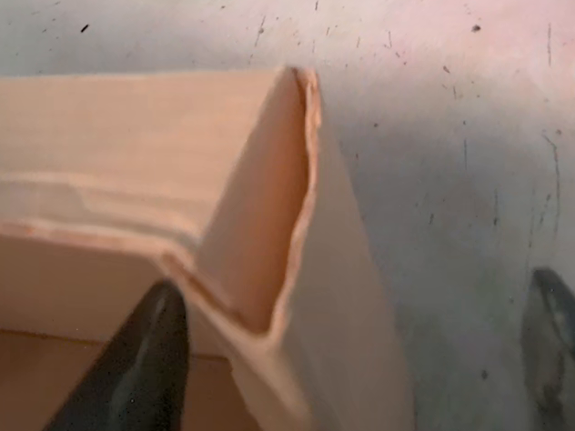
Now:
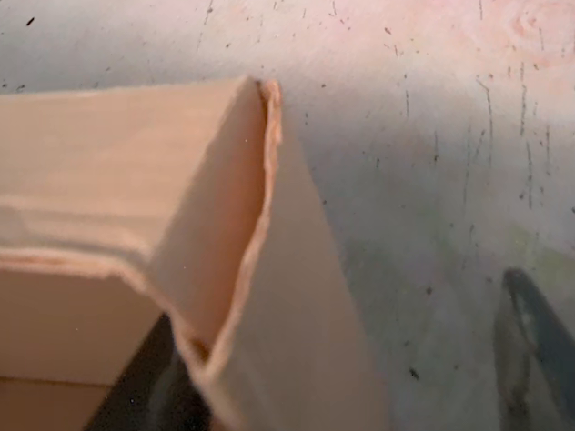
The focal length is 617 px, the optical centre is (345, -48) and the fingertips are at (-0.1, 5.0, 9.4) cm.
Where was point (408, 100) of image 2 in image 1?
[467, 150]
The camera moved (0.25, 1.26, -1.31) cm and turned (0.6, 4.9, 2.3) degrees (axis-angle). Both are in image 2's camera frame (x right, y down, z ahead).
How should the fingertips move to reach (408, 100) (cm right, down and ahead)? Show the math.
Match in image 1: (467, 150)
Lens distortion: small
With the camera's turn undone = (467, 150) rotated by (-0.6, -4.9, -2.3) degrees = (421, 150)
Disparity in y = 150 − 100 = 50 px
Pixels from centre = 150 − (-48) = 198 px
Depth = (focal length × move down − pixels from centre × move ahead) ÷ disparity = (617 × 1.26 − 198 × (-1.31)) ÷ 50 = (777.42 − (-259.38)) ÷ 50 = 1036.8 ÷ 50 = 20.7 cm
Right of the camera ≈ 2.1 cm
Down from the camera ≈ 4.7 cm
Offset = (right, down, depth) − fingertips = (2.1, 4.7, 20.7) − (-0.1, 5.0, 9.4) = (2.2, -0.3, 11.3) cm
If I closed now, would that point be between the fingertips? no
